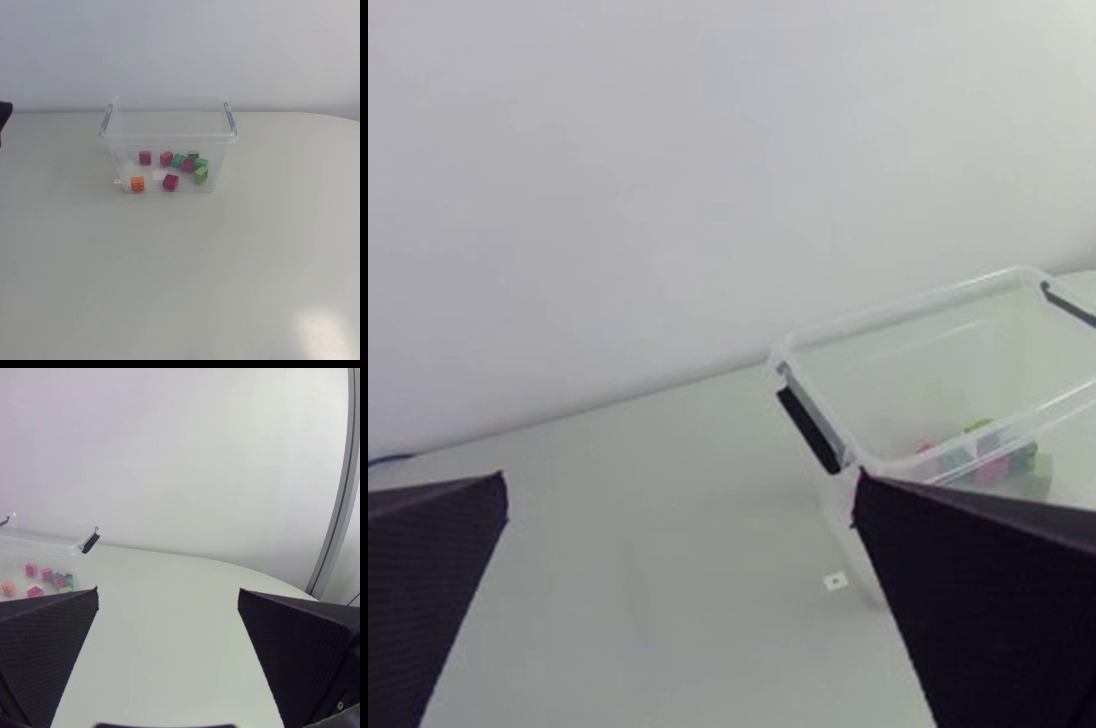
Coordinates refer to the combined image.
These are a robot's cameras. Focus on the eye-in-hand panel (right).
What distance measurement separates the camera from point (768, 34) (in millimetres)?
581

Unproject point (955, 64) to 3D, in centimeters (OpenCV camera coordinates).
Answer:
(32.7, -41.6, 65.4)

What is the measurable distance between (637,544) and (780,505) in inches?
5.69

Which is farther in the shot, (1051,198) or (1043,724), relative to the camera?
(1051,198)

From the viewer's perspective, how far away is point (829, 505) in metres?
0.52

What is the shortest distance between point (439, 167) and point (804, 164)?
0.45 metres

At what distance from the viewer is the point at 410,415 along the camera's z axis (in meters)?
0.68

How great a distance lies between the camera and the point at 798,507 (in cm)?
52.0

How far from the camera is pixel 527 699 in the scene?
36.4 cm

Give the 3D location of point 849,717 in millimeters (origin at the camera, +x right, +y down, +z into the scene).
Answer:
(88, 249, 327)

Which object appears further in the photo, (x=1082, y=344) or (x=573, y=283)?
(x=573, y=283)

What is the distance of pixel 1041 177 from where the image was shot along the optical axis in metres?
0.77

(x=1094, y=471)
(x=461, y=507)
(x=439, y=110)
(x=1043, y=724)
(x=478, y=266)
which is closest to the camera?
(x=1043, y=724)

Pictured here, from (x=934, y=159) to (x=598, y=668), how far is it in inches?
29.07

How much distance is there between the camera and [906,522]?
3.68 inches

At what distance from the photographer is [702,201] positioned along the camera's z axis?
2.152ft

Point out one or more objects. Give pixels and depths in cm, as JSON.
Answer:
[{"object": "container", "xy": [971, 387], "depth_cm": 52.1}]

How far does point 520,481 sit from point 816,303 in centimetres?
45.9
